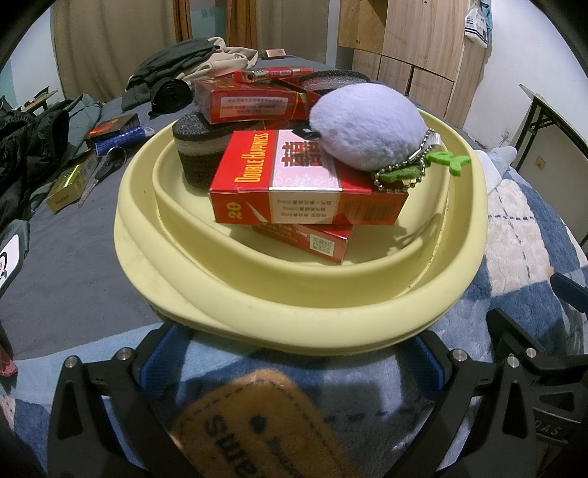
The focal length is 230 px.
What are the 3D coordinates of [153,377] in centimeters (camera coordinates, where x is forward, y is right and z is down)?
(6.2, -5.1, 5.1)

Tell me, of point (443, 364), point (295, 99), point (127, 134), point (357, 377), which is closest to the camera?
point (443, 364)

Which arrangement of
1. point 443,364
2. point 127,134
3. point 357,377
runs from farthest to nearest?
point 127,134, point 357,377, point 443,364

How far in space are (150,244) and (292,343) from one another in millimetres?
68

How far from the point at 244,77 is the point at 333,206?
4.24 inches

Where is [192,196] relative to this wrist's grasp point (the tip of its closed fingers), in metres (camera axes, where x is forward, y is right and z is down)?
(0.015, -0.068, -0.066)

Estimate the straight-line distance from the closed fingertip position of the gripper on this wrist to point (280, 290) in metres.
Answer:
0.049

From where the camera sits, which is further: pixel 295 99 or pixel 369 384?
pixel 295 99

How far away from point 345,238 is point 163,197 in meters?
0.100

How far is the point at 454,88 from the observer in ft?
2.957

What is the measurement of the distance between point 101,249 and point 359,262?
6.86 inches

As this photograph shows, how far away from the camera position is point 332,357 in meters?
0.089

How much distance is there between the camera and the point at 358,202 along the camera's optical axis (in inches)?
3.43

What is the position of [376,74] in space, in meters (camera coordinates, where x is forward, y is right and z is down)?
(1.349, 0.680, -1.335)

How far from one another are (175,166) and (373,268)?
0.153 metres

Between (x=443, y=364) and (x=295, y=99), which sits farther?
(x=295, y=99)

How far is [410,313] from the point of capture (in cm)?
6.4

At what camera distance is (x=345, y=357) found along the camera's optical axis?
89 millimetres

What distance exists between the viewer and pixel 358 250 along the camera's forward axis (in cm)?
11.7

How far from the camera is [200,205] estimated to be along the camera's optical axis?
14.0cm

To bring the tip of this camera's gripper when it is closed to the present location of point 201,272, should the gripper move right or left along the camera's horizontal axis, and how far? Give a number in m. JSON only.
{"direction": "left", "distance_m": 0.031}

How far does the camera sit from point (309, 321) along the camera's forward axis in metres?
0.063

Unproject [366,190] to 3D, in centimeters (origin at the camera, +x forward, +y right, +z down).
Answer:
(8.4, 2.9, -2.0)

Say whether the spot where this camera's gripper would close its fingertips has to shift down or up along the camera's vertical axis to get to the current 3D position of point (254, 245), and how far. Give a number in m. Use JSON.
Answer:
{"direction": "up", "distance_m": 0.033}

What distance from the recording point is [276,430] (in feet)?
0.224

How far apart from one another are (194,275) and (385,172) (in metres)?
0.078

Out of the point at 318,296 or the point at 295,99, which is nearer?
the point at 318,296
